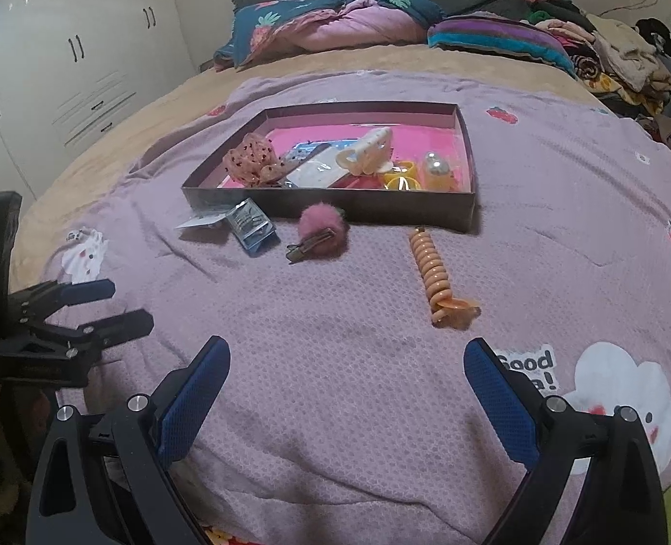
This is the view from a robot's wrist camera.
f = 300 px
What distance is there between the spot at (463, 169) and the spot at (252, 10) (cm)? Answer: Just about 145.3 cm.
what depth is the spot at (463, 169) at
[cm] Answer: That's 27.6 cm.
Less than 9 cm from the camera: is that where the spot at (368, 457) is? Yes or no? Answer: no
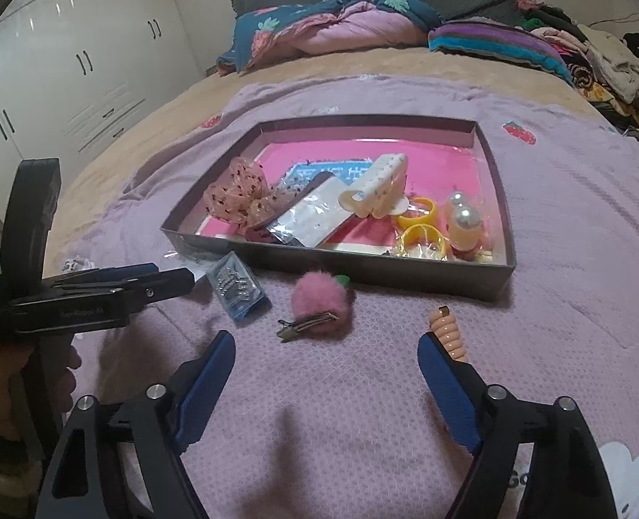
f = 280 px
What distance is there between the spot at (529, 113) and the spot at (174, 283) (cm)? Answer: Just about 57.5 cm.
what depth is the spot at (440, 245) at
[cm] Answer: That's 19.2 cm.
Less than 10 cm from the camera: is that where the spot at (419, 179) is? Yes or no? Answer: no
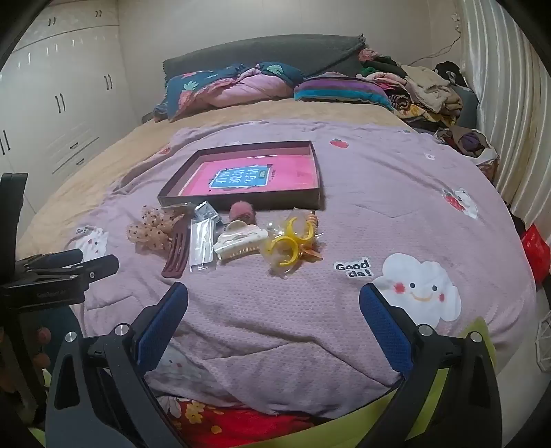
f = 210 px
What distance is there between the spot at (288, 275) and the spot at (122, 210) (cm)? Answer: Just about 40.6 cm.
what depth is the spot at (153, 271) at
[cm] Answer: That's 27.3 cm.
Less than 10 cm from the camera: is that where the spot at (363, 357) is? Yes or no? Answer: no
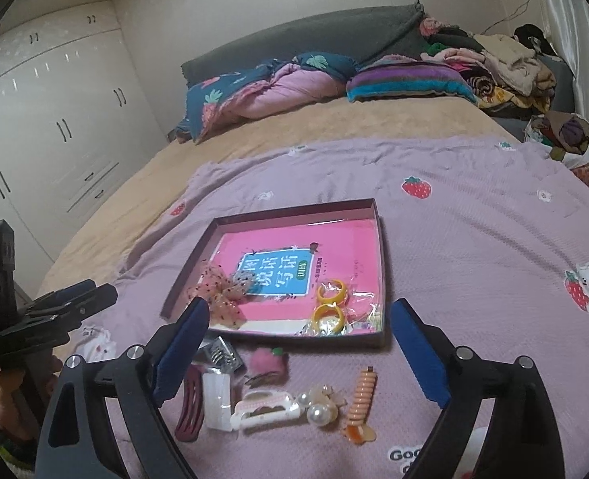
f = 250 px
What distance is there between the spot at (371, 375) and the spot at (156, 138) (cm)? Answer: Just about 304.4 cm.
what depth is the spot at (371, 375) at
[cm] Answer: That's 21.0 cm.
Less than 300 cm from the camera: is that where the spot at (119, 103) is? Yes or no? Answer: yes
